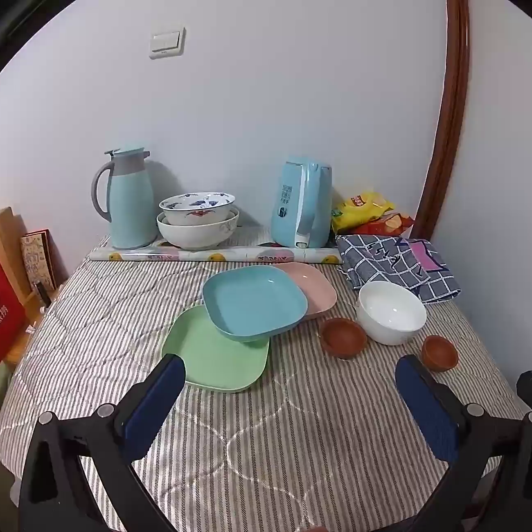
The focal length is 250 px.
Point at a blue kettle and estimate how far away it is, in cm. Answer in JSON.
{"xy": [303, 206], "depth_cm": 47.2}
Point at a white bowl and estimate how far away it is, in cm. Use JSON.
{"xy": [391, 314], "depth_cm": 41.9}
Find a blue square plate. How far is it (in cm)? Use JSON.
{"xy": [253, 303], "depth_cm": 37.9}
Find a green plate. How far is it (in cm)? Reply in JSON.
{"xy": [218, 362], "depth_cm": 32.5}
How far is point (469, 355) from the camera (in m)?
0.38
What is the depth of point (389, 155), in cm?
62.6
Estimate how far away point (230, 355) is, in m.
0.34
